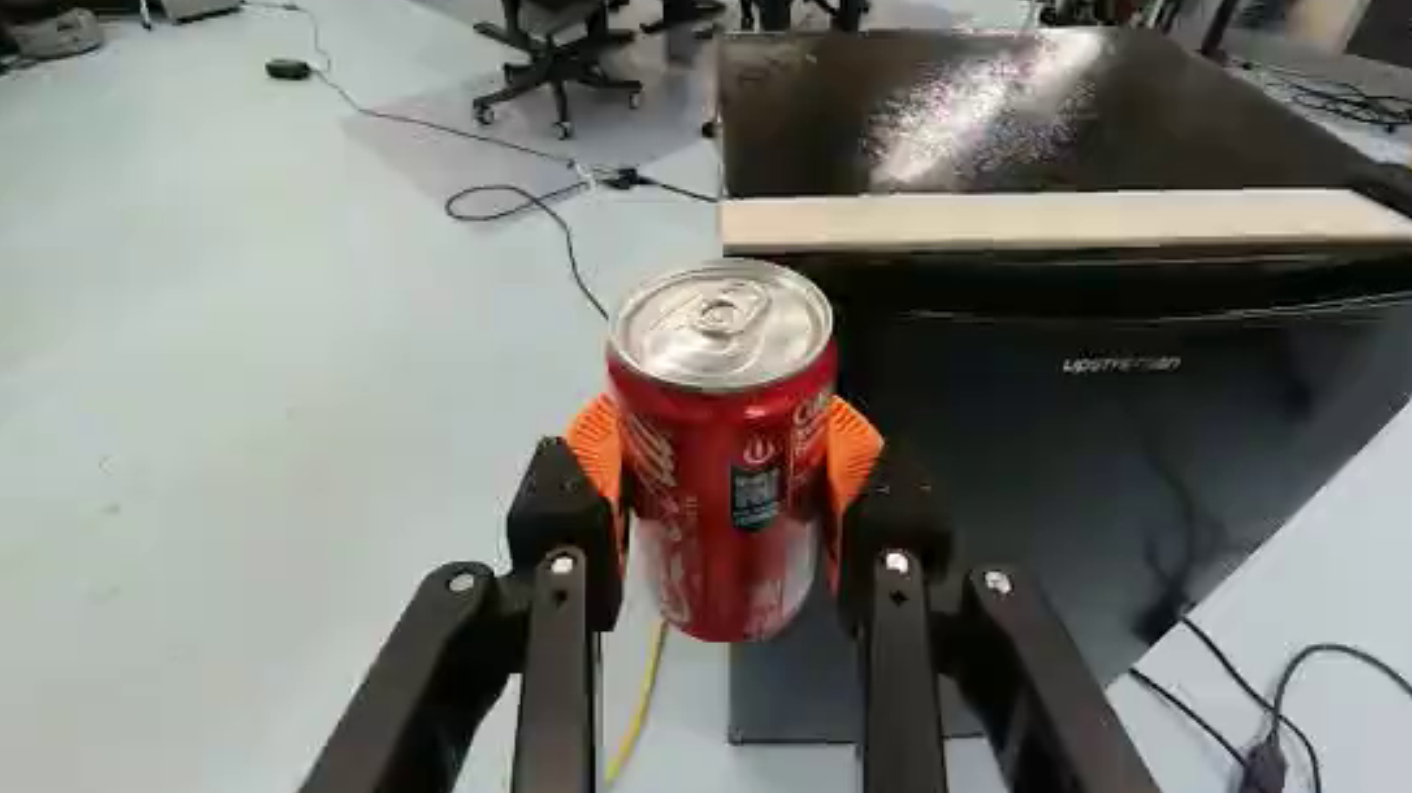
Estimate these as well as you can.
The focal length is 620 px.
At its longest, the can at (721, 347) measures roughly eleven centimetres.
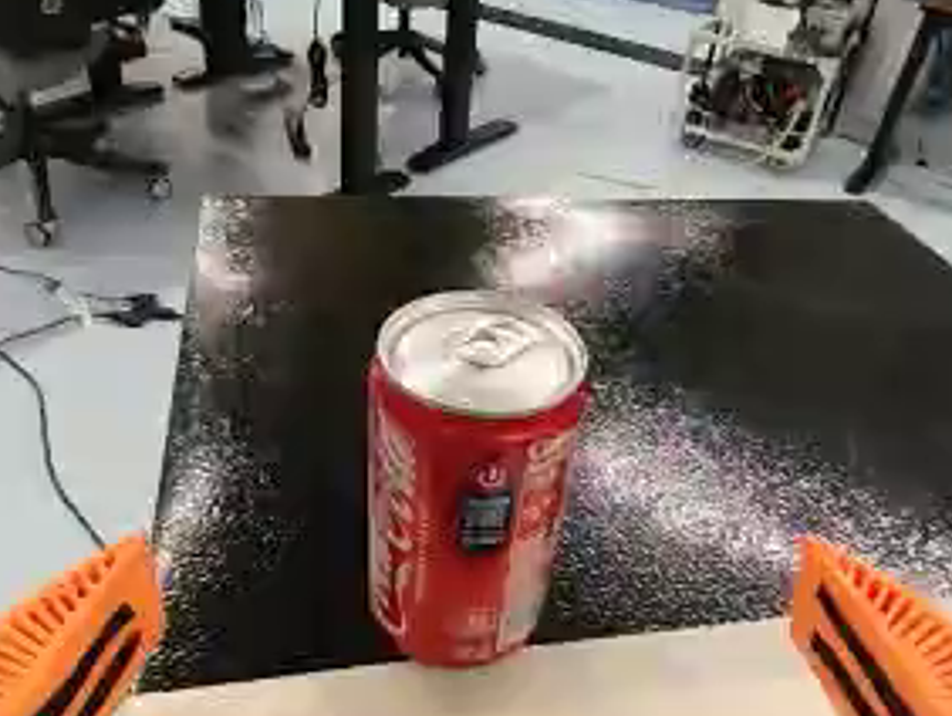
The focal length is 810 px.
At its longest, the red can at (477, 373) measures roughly eleven centimetres.
